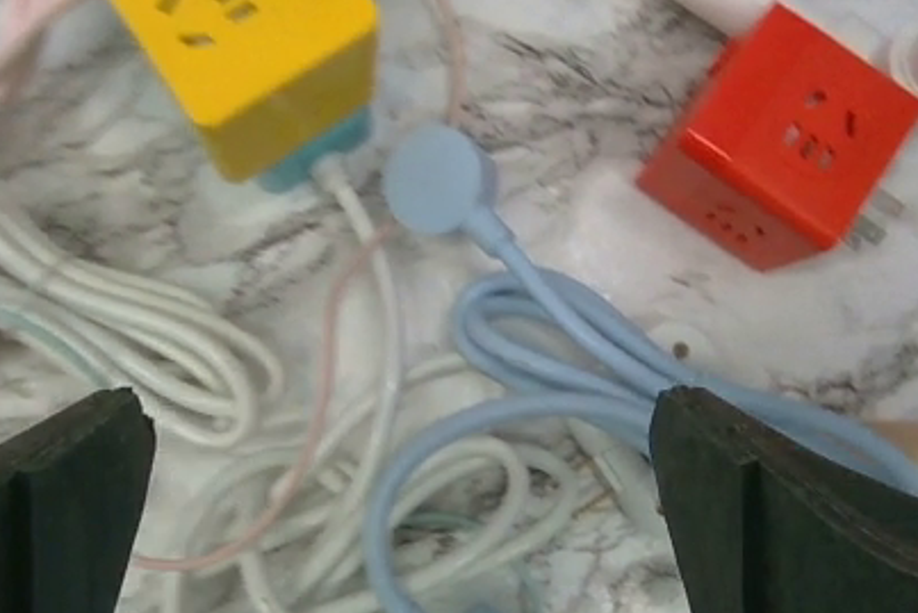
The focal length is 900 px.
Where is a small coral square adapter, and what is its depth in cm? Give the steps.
Position in the image: (787, 140)
Endpoints: (716, 243), (851, 51)
Size in pixels = √((851 − 716)² + (243 − 51)²) = 235 px
Physical size ≈ 7.6 cm
Depth = focal length × physical size / size in pixels = 900 × 7.6 / 235 = 29.1 cm
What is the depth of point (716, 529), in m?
0.120
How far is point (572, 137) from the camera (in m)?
0.333
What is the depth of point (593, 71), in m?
0.336
